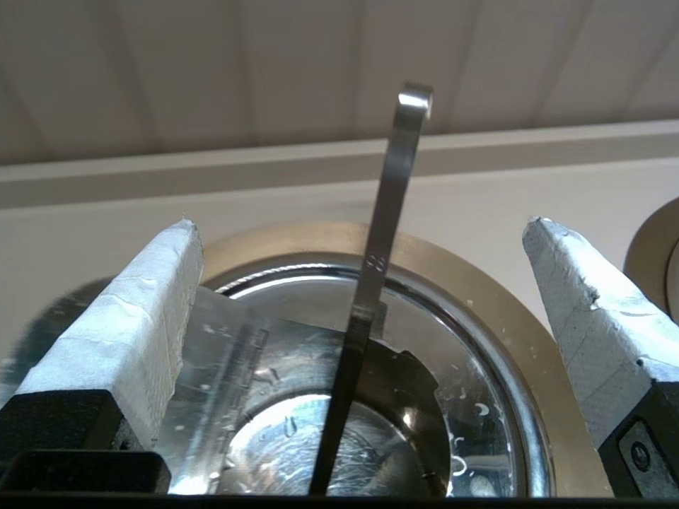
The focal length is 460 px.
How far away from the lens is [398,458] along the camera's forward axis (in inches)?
9.47

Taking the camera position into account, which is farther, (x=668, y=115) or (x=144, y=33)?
(x=668, y=115)

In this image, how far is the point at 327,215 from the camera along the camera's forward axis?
346 mm

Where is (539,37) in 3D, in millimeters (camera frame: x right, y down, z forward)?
(134, -146, 312)

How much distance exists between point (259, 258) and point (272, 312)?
4.2cm

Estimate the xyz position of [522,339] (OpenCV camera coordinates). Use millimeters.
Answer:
(111, 52, 281)

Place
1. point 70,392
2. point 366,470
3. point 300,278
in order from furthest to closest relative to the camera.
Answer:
point 300,278, point 366,470, point 70,392

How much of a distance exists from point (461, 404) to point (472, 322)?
2.04 inches

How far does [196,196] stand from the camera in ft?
1.159

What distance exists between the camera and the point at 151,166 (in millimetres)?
334

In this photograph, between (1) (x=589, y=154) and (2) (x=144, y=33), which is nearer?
(2) (x=144, y=33)

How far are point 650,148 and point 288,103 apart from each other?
289mm

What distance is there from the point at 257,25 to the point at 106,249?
0.184 metres

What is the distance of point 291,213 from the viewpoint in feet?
1.134

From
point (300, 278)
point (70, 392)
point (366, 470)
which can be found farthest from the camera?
point (300, 278)

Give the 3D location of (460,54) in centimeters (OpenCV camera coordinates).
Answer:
(8.2, -13.6, 31.5)

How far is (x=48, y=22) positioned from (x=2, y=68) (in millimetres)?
49

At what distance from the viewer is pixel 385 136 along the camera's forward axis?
1.195 feet

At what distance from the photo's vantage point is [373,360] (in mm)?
274

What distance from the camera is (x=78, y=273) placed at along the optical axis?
1.008 ft

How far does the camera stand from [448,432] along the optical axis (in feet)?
0.820

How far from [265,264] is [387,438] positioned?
134mm

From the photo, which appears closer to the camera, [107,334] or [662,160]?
[107,334]
